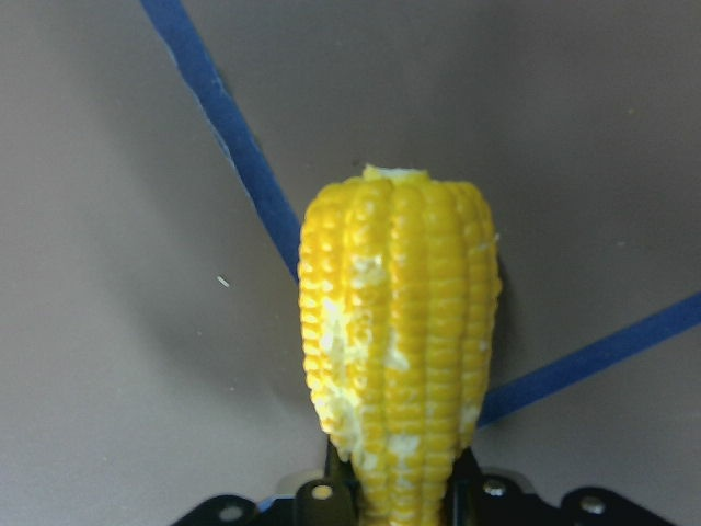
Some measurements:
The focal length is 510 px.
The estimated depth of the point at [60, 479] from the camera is 173 millimeters.
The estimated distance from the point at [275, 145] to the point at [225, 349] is 67 millimeters.
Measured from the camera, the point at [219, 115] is 151 millimeters away.
